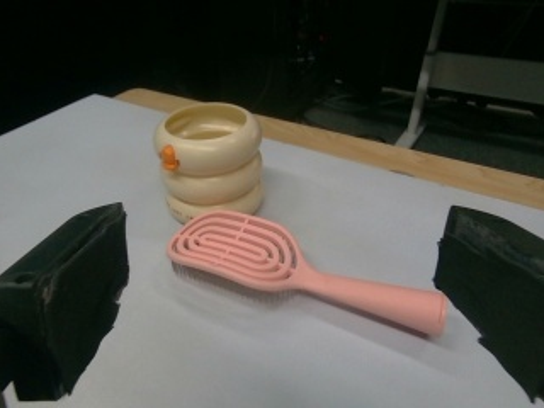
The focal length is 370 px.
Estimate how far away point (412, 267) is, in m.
0.320
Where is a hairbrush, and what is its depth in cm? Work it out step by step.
Pixel: (284, 266)
Endpoints: (183, 228), (444, 315)
Span in pixels = sqrt((444 - 183)^2 + (315 - 228)^2) = 275 px
Physical span: about 21.7 cm
Depth = focal length * physical span / span in pixels = 370 * 21.7 / 275 = 29.2 cm
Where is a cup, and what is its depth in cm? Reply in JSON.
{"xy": [211, 160], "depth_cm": 32.2}
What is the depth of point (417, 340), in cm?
26.6
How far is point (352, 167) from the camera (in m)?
0.449
